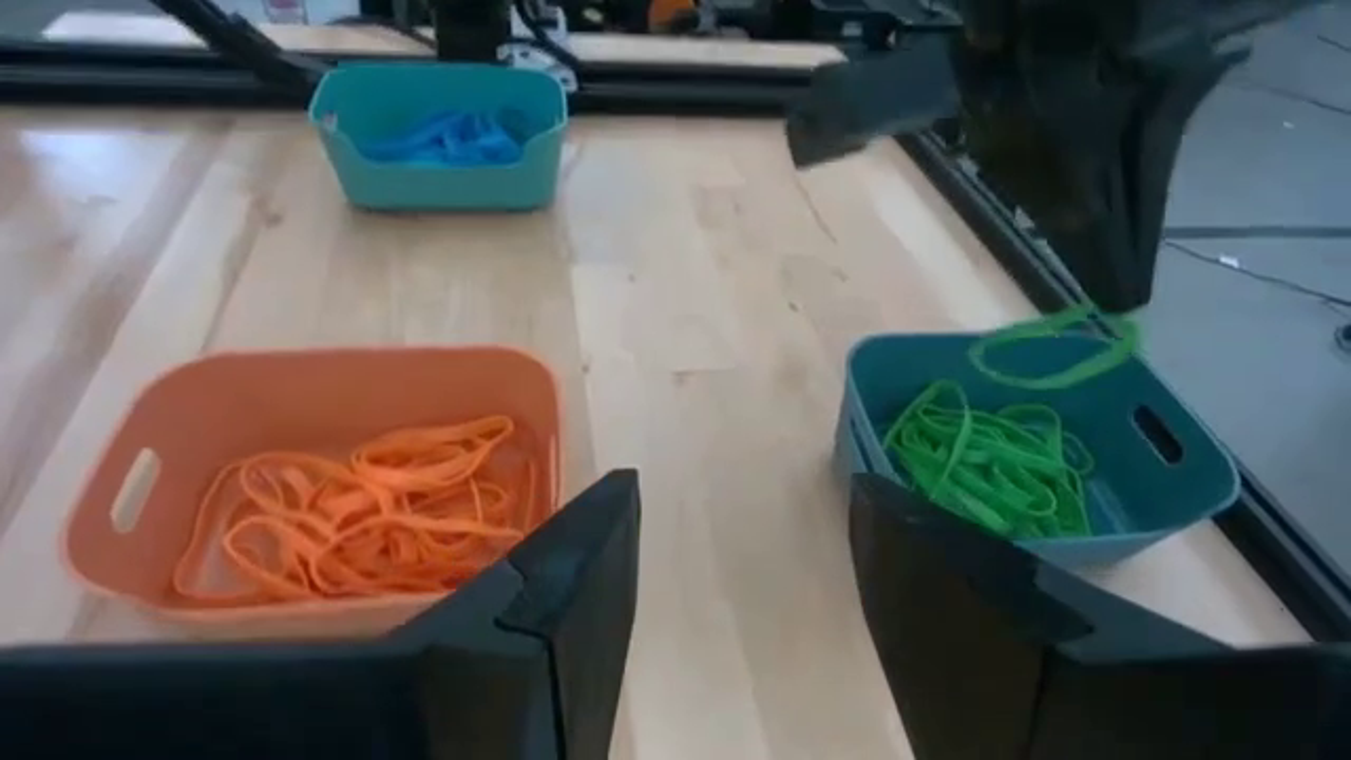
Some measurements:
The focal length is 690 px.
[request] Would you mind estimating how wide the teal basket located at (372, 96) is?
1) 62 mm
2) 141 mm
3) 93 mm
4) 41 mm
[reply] 2)
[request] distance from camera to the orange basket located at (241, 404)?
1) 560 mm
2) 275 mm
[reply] 2)
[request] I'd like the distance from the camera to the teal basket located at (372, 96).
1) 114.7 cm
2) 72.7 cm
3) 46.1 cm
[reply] 3)
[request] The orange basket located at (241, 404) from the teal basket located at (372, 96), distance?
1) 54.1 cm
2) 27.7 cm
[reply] 2)
